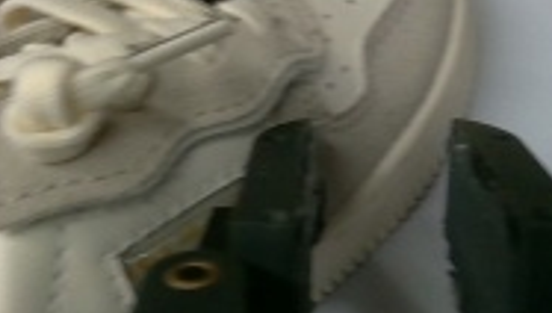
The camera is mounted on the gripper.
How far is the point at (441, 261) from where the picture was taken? approx. 125 millimeters
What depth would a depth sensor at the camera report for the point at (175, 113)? approx. 99 millimeters
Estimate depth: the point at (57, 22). approx. 112 millimeters
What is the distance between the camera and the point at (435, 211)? approx. 117 millimeters
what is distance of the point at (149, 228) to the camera approx. 95 millimeters
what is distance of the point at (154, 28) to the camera approx. 108 millimeters
